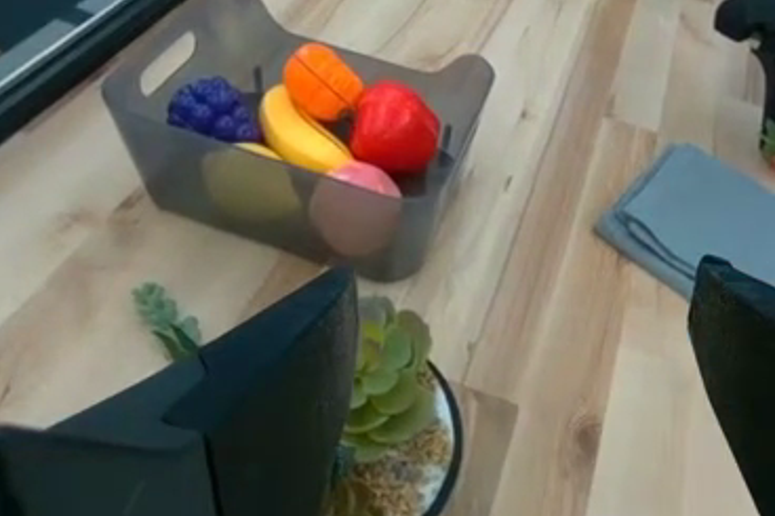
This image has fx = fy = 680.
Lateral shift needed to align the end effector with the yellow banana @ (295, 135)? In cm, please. Left 11.2 centimeters
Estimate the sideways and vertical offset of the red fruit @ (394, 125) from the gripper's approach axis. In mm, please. Left 50 millimeters / down 61 millimeters
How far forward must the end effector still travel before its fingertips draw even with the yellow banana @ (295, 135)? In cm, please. About 31.0 centimeters
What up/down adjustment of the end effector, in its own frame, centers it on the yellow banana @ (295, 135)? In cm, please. Down 6.6 centimeters
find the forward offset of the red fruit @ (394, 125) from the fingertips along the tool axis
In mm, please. About 315 millimeters
